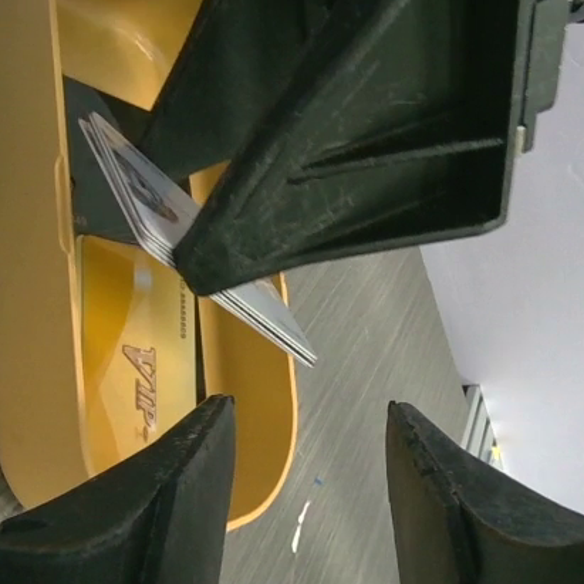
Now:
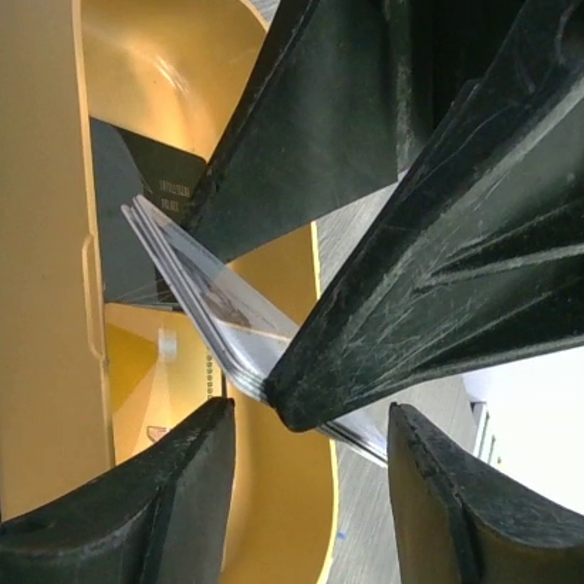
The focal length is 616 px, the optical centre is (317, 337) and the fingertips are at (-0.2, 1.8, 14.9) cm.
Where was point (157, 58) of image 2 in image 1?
[135, 35]
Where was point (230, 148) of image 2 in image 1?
[175, 80]
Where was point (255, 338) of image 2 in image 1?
[176, 225]
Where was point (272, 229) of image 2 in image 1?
[213, 154]
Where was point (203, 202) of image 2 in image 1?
[152, 124]
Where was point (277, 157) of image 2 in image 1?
[216, 90]
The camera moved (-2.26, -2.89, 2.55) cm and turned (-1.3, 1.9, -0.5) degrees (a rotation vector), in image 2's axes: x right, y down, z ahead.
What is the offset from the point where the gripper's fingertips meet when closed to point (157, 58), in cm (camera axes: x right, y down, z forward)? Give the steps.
In image 1: (135, 35)
Lens distortion: small
Corrected for the turn = (135, 35) rotated by (1.3, -1.9, 0.5) degrees = (113, 12)
Shift in y = 12 - 58 = -46 px
Pixels from centre = 12 - 337 = -325 px
Depth = (focal length · move down - pixels from centre · move ahead) / shift = (616 · (-2.89) - (-325) · 2.55) / (-46) = (-1780.24 - (-828.75)) / (-46) = -951.49 / (-46) = 20.7 cm
Right of the camera = (x - centre x) · depth / focal length = (157 - 317) · 20.7 / 616 = -5.4 cm
Down from the camera = (y - centre y) · depth / focal length = (58 - 337) · 20.7 / 616 = -9.4 cm
From the fingertips = (right, down, depth) - fingertips = (-5.4, -9.4, 20.7) - (-0.2, 1.8, 14.9) = (-5.2, -11.2, 5.8) cm
Between the fingers? no
